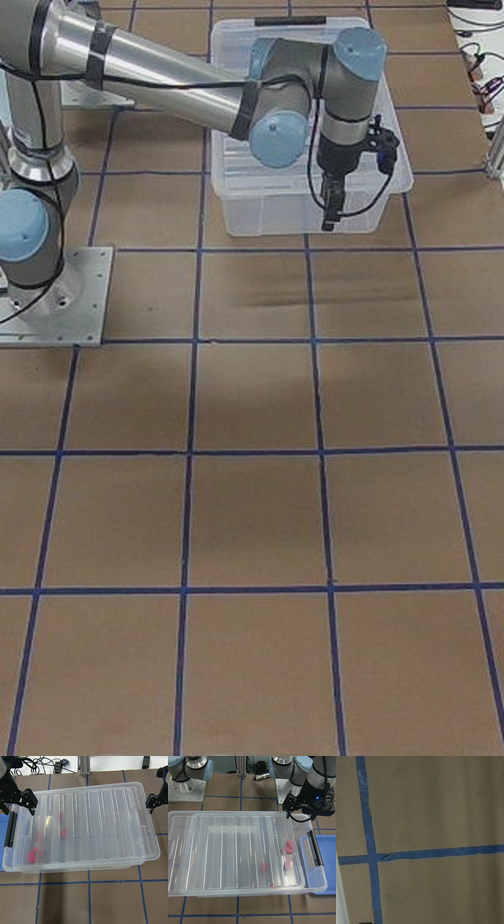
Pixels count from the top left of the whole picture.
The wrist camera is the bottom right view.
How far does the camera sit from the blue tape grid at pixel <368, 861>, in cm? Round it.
about 33 centimeters
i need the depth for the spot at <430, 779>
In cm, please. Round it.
about 31 centimeters
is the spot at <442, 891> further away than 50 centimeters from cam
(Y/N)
N
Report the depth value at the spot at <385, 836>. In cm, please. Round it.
about 33 centimeters
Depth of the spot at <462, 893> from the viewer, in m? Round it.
about 0.34 meters
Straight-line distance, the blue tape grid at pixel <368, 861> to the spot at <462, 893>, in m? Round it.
about 0.12 meters
